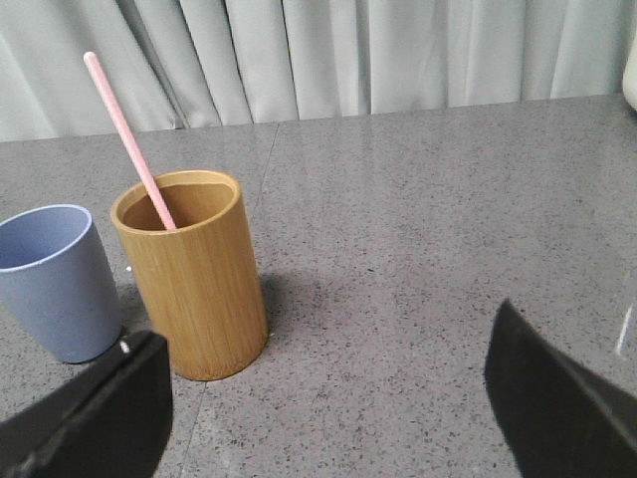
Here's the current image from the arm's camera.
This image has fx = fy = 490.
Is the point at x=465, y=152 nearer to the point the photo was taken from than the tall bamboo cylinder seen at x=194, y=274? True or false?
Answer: False.
